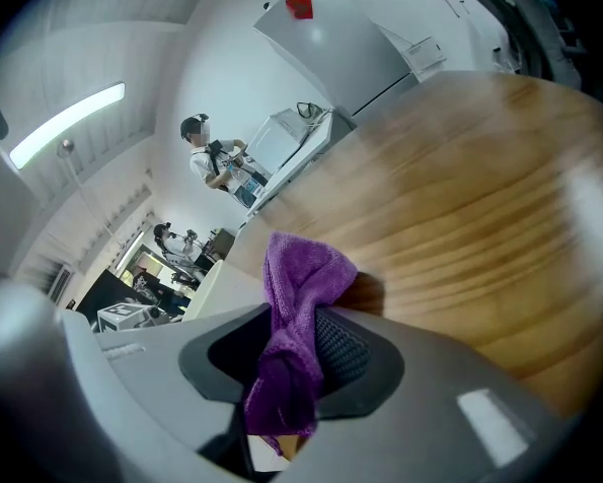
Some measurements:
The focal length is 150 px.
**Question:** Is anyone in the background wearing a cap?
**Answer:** Yes, a dark cap.

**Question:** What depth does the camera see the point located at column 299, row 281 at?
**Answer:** approx. 10.9 centimetres

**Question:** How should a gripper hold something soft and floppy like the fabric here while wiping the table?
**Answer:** Pinch a bunched-up part firmly so it doesn't slip, and let the loose part drag lightly over the surface.

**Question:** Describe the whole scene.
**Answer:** A gripper holds a bunched purple cloth beside a shiny brown table with a wood-grain look. The view is tilted, showing a bright room with white walls, a large pale grey appliance or cabinet, and a lit ceiling lamp. People stand in the background near some equipment.

